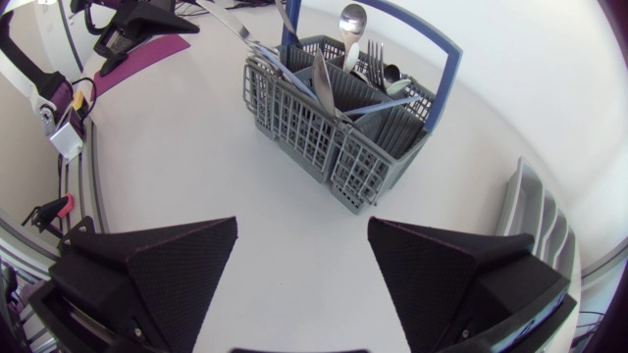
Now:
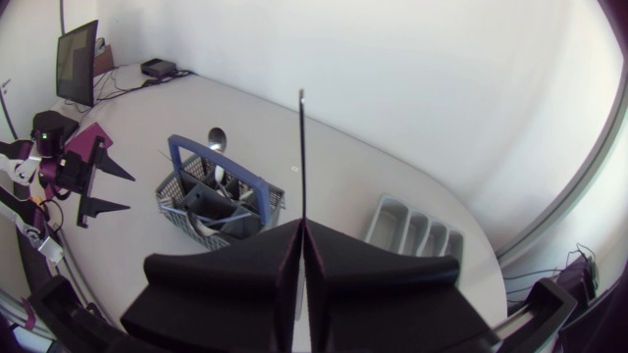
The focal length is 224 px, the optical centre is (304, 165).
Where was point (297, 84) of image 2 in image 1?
hidden
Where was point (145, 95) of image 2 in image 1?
[237, 14]
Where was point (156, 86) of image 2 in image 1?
[250, 9]
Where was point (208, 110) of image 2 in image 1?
[315, 30]
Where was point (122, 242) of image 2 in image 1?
[168, 143]
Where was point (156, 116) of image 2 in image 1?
[250, 28]
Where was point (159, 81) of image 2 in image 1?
[254, 5]
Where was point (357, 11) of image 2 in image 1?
out of view
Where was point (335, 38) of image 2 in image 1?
out of view
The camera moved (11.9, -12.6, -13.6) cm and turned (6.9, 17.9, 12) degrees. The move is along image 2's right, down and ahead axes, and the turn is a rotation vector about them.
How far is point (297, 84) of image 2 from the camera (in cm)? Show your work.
Same point in image 1: hidden, so can't triangulate
Depth by eye ≈ 79.5 cm
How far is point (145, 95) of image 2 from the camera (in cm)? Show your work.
Same point in image 1: (237, 14)
Lens distortion: too large to triangulate
Depth by eye ≈ 80.0 cm
